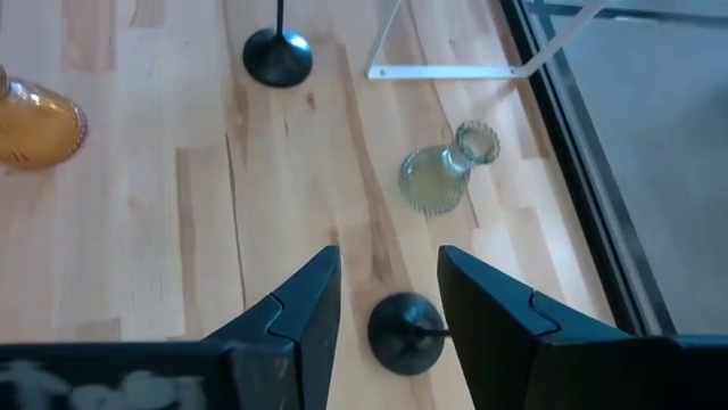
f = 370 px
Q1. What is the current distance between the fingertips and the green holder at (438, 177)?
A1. 23.4 cm.

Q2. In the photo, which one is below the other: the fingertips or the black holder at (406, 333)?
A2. The black holder at (406, 333).

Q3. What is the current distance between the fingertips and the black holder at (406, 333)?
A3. 21.7 cm.

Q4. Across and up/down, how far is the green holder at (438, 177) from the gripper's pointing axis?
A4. Right by 5.8 cm / down by 3.9 cm.

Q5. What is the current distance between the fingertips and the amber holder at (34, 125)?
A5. 31.2 cm.

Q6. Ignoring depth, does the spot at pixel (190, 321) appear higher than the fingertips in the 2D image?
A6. No.

